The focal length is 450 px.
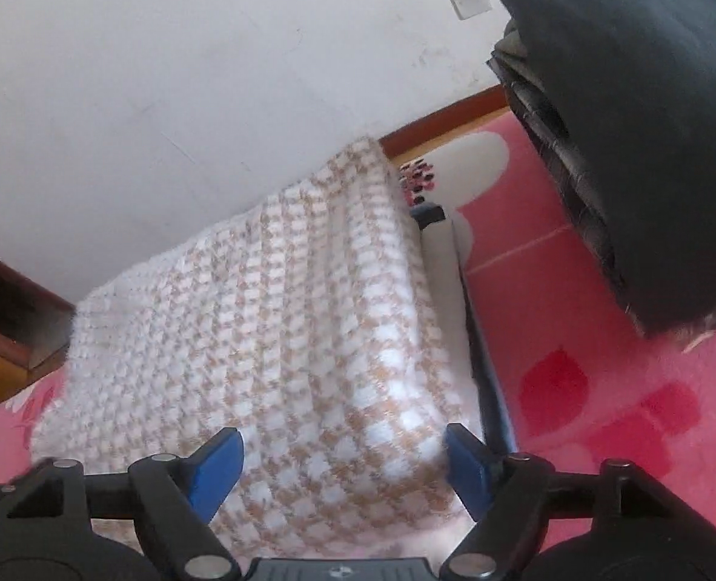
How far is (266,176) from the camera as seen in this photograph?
3.942 ft

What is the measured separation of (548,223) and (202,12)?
886 mm

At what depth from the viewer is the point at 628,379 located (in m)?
0.229

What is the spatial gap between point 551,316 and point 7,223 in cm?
152.6

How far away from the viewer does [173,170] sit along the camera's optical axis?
1.130 metres

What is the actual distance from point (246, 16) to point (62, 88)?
1.601 feet

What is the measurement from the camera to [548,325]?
0.272 meters

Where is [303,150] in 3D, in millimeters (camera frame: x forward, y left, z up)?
(1159, 141, 374)

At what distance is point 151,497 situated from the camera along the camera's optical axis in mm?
69

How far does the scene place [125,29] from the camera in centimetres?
78.8

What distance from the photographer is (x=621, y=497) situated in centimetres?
7.3

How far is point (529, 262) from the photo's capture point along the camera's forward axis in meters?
0.299

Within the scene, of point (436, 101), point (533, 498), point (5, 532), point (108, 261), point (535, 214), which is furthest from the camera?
point (108, 261)

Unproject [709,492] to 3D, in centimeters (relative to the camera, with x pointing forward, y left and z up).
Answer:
(17.2, -19.5, -10.5)

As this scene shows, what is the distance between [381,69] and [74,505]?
1103mm

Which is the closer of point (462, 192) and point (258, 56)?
point (462, 192)
